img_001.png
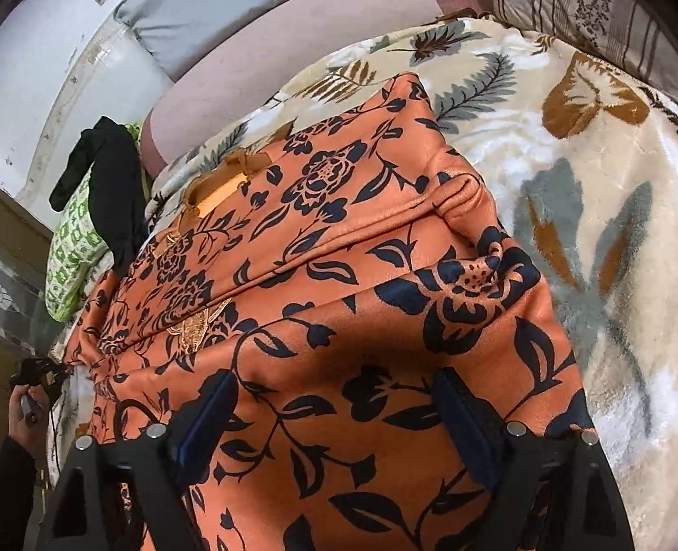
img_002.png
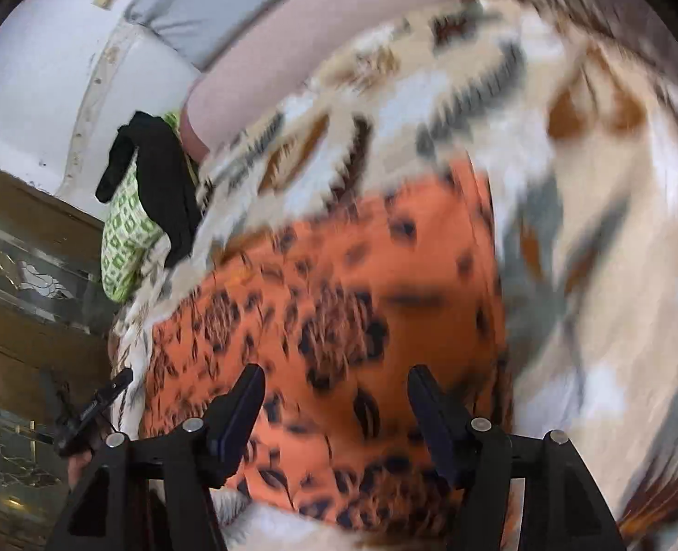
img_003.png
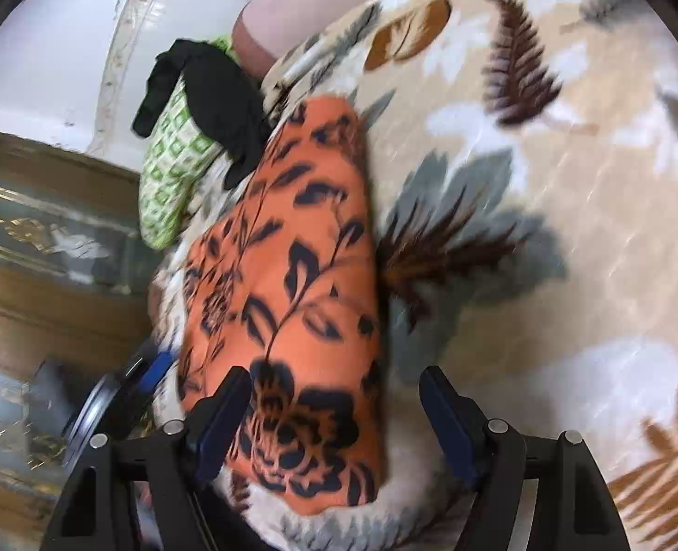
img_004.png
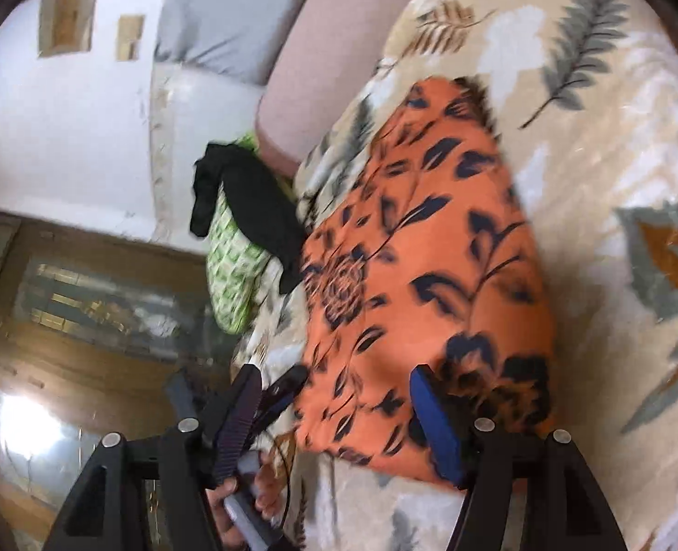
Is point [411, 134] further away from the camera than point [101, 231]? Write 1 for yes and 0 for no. 0
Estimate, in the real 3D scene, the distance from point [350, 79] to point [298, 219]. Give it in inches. ~11.4 inches
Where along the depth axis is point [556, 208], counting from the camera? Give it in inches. 4.8 inches.
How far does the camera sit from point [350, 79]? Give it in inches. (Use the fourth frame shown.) Roughly 15.6 inches from the viewpoint.
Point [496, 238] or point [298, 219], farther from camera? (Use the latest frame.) Point [298, 219].
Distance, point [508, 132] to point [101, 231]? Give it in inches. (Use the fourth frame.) Around 64.8 inches, point to point.
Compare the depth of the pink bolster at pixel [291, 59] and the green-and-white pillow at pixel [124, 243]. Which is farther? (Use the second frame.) The green-and-white pillow, it's more distant.
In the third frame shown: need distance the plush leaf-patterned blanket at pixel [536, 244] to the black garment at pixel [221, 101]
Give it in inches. Straight line: 20.6 inches.
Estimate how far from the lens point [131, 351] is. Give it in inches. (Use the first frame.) That's 9.3 inches.
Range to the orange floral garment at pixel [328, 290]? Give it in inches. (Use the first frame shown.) 5.8 inches, roughly.
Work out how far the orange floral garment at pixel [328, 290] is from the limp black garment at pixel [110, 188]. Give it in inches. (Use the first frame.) Estimated: 23.0 inches.
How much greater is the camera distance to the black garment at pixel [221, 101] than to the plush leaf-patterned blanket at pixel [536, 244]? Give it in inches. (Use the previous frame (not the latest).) Something like 12.4 inches.
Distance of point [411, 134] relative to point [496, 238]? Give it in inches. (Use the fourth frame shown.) Roughly 4.5 inches.
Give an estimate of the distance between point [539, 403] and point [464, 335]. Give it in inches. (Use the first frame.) I'd say 1.6 inches.
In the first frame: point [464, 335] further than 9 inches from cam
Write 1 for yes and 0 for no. 0
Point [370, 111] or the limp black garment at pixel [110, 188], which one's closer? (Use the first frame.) That's point [370, 111].
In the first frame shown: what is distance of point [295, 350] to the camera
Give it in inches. 4.6 inches from the camera.
